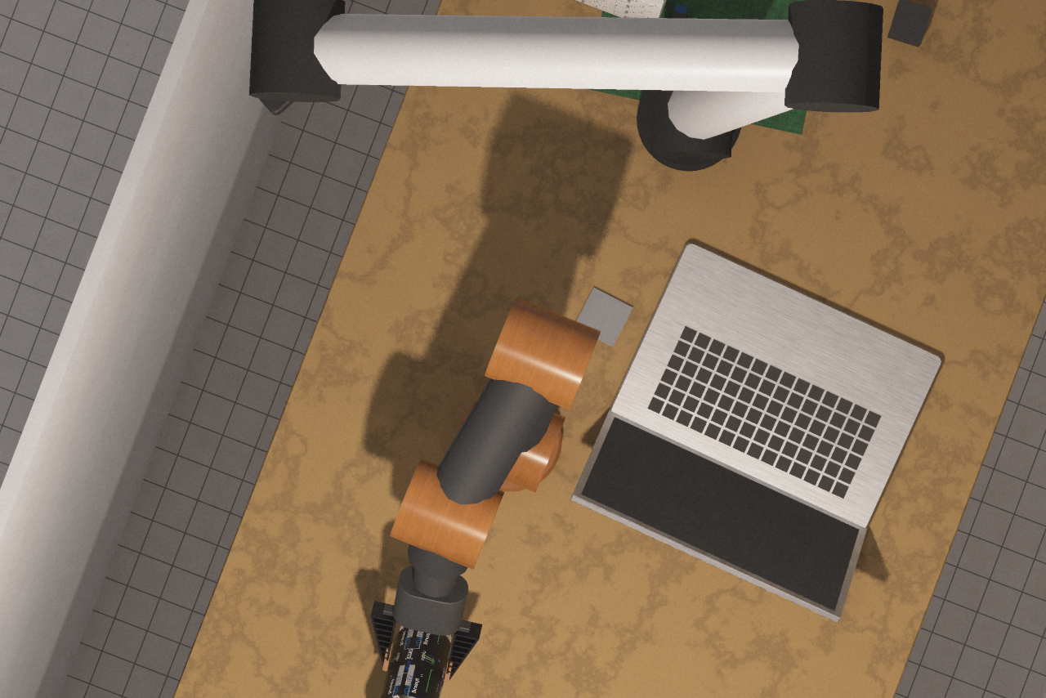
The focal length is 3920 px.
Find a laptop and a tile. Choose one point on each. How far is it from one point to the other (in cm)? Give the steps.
Laptop: pixel (757, 430), depth ≈ 478.0 cm
Tile: pixel (605, 315), depth ≈ 479.3 cm
Gap in the image plane ≈ 23.3 cm
Depth gap = 479.3 − 478.0 = 1.3 cm
Distance = √(gap in the image plane² + depth gap²) = √(23.3² + 1.3²) = 23.3 cm
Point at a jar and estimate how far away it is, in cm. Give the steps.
Position in the image: (417, 665)
Edge pixels: (389, 660), (445, 672)
Span in the image = √((445 − 389)² + (672 − 660)²) = 57 px
Real span ≈ 6.7 cm
Distance from the camera = focal length × real span / span in the image = 3920 × 6.7 / 57 = 460.8 cm
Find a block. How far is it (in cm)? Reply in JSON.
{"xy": [909, 23], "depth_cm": 477.5}
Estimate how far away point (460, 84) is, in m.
4.14
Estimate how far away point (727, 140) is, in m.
4.68
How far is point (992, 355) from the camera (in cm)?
479.6
